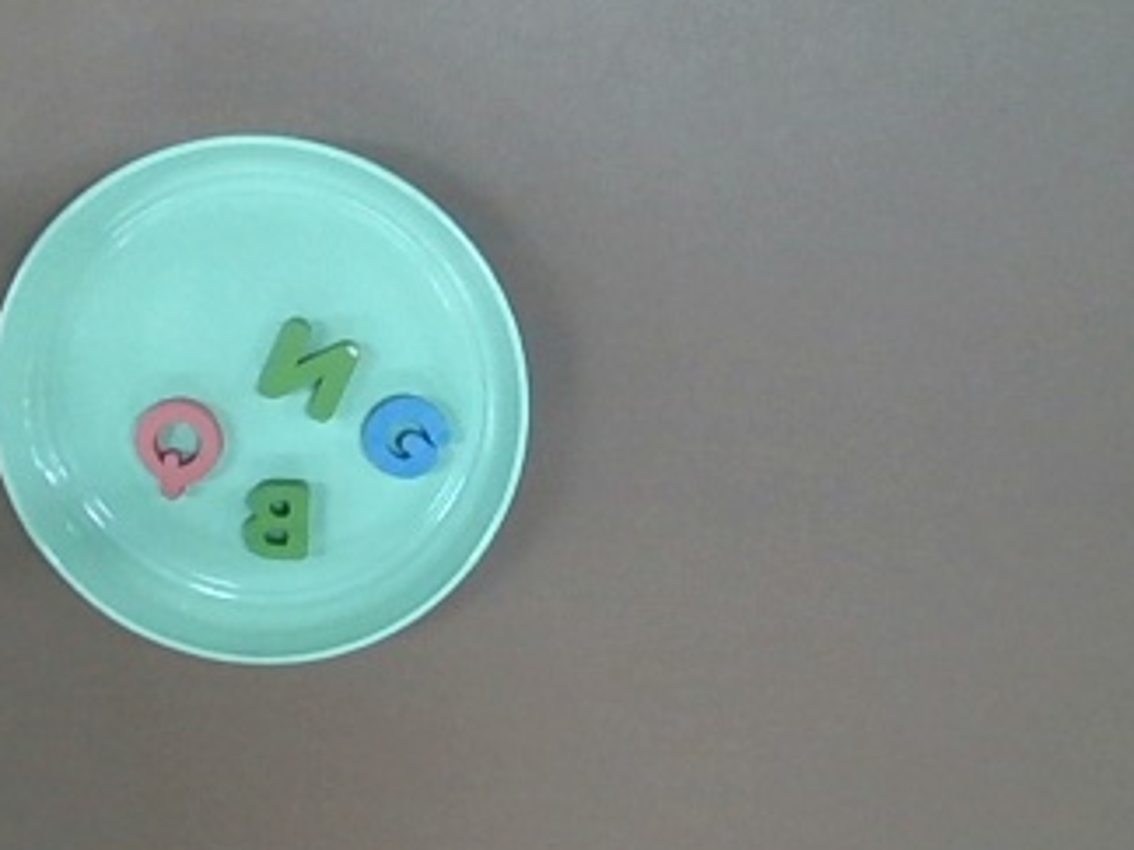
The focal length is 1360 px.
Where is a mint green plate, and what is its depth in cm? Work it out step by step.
Pixel: (320, 533)
Endpoints: (259, 138), (259, 662)
Apparent span = 662 - 138 = 524 px
True span ~ 19.7 cm
Depth = focal length * true span / apparent span = 1360 * 19.7 / 524 = 51.1 cm
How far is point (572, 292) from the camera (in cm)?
51.0
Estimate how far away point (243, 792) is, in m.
0.571
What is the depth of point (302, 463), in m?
0.526
